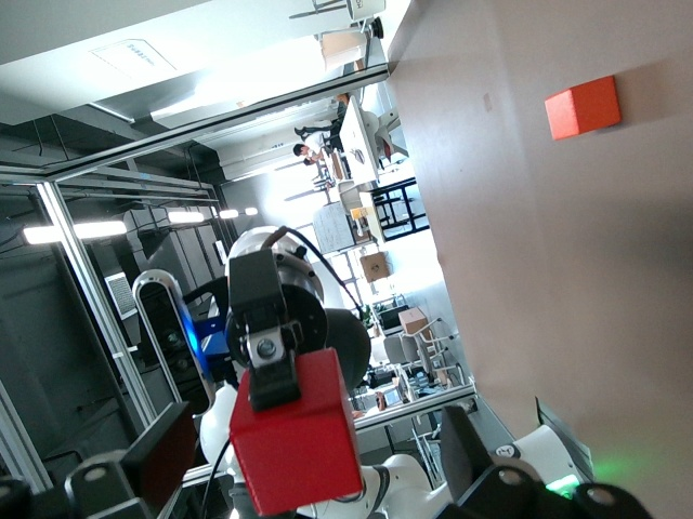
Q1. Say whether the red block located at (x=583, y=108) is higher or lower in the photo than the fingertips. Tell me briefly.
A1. The red block located at (x=583, y=108) is higher in the photo.

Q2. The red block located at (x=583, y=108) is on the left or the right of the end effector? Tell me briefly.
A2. Right!

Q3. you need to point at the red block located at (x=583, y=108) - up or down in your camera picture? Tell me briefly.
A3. The gripper should go up.

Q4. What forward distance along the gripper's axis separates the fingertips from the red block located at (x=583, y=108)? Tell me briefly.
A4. Roughly 28.9 centimeters ahead of the tips.

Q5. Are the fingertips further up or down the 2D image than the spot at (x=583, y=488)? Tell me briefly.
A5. The fingertips are further up in the 2D image.

